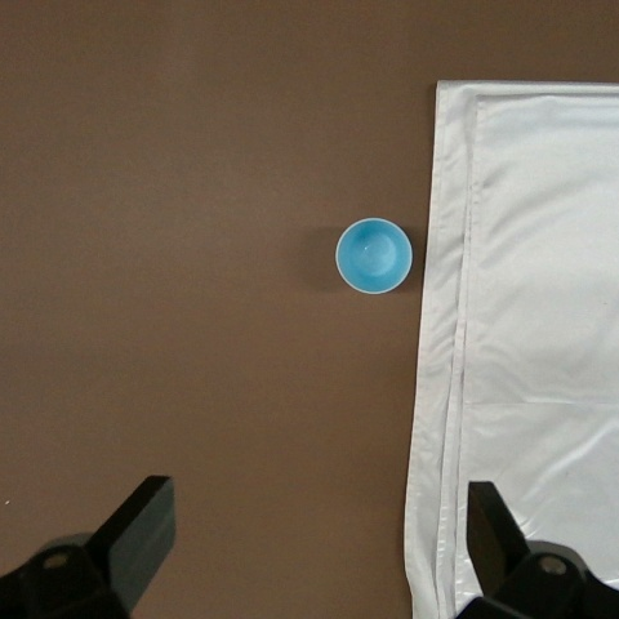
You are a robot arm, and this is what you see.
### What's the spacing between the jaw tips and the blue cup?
The fingertips are 44.4 cm from the blue cup.

